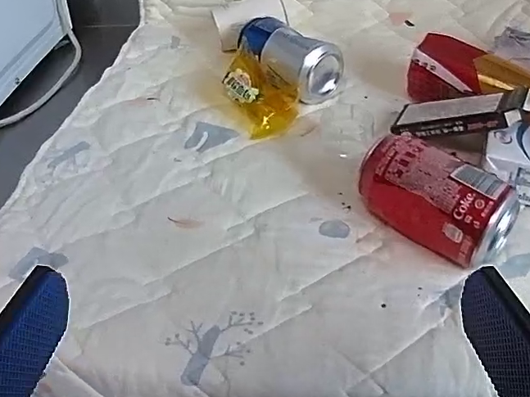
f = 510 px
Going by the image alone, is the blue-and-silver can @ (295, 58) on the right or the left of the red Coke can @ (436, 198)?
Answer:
left
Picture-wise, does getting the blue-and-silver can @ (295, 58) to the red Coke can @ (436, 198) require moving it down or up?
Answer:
down
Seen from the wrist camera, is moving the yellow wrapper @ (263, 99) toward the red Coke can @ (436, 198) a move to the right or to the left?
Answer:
right
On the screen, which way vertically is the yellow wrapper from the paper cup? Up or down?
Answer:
down
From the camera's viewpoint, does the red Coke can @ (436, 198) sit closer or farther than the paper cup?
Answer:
closer
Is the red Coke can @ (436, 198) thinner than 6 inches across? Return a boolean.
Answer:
true
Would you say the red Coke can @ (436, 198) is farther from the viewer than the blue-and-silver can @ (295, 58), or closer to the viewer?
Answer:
closer
